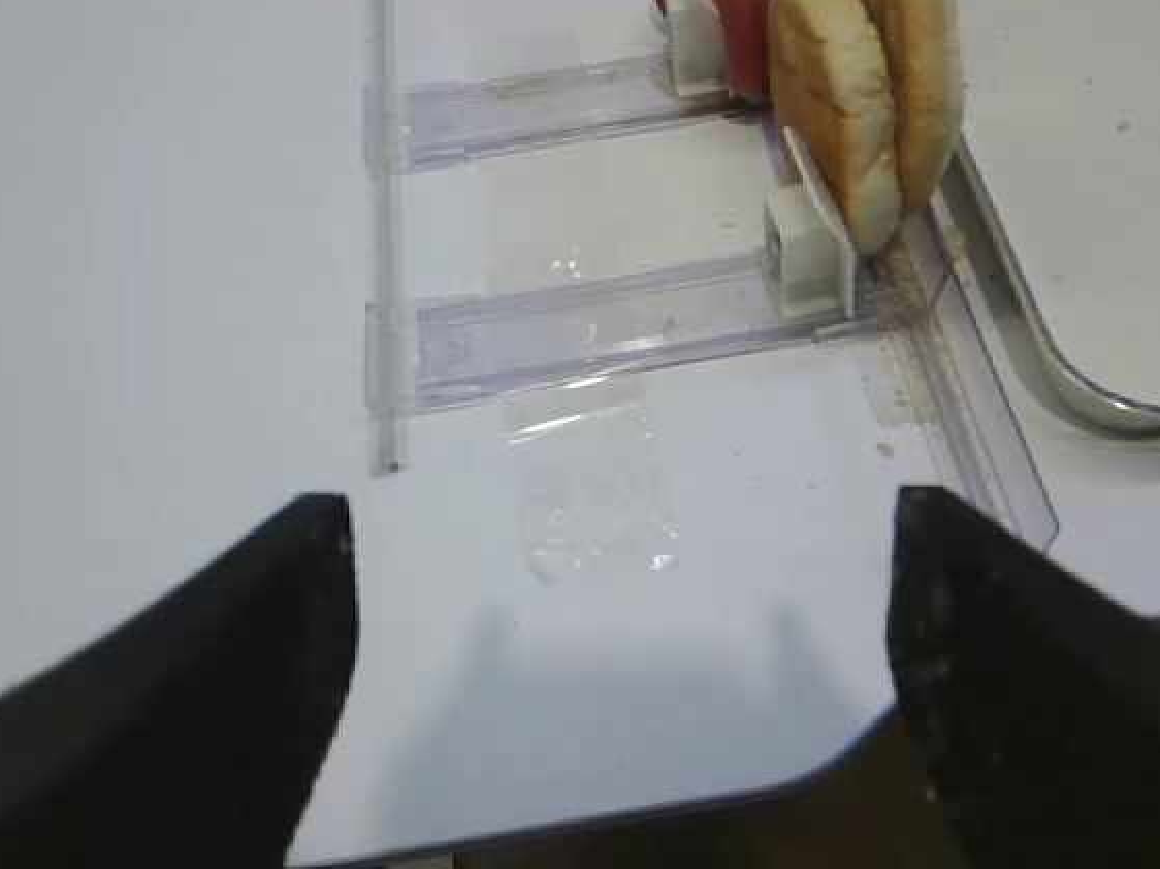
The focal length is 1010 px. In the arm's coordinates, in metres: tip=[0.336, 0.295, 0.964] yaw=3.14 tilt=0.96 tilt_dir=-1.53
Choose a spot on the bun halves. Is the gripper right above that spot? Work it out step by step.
Bun halves: pixel (861, 65)
Going straight down, the gripper lands at: (658, 785)
Gap right in the picture ≈ 0.061 m
Gap up in the picture ≈ 0.159 m
Picture right, in the arm's axes = (cos(yaw), sin(yaw)) = (cos(3.14), sin(3.14)) = (-1.000, 0.002)
Picture up, in the arm's axes = (-sin(yaw), cos(yaw)) = (-0.002, -1.000)
Move = gap right × picture right + gap up × picture up = 0.061 × (-1.000, 0.002) + 0.159 × (-0.002, -1.000) = (-0.061, -0.159) m
Goal = tip + move = (0.336, 0.295) + (-0.061, -0.159) = (0.275, 0.136) m
Distance to move = √((-0.061)² + (-0.159)²) = 0.170 m
Lined up (within 0.02 m)? 0.170 ≥ 0.02, so no
